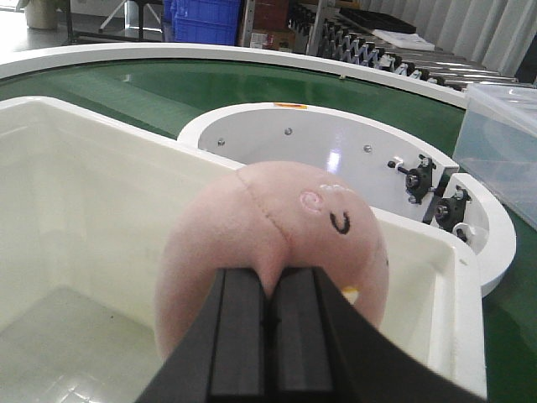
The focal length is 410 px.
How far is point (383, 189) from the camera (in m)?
0.990
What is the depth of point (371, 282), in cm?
13.7
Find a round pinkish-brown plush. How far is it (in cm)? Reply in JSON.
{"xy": [269, 217], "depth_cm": 11.6}
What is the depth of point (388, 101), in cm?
133.0
